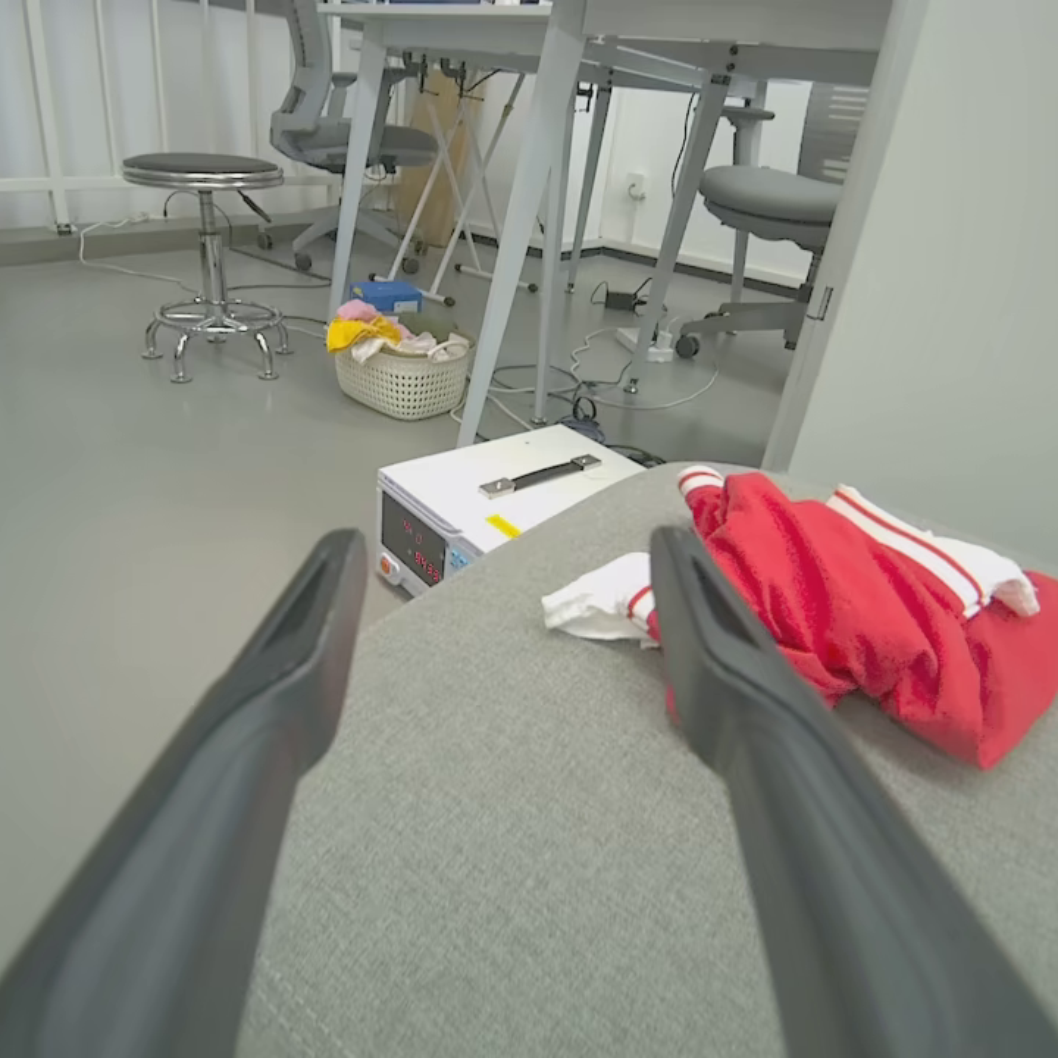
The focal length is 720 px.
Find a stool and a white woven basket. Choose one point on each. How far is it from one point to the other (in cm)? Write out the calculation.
Stool: pixel (204, 174), depth ≈ 142.5 cm
White woven basket: pixel (407, 387), depth ≈ 142.5 cm
Gap across the image ≈ 59.3 cm
Depth gap = 142.5 − 142.5 = 0.0 cm
Distance = √(gap across the image² + depth gap²) = √(59.3² + 0.0²) = 59.3 cm
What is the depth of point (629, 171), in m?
3.075
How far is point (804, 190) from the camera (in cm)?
182.2
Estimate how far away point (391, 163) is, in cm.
256.5
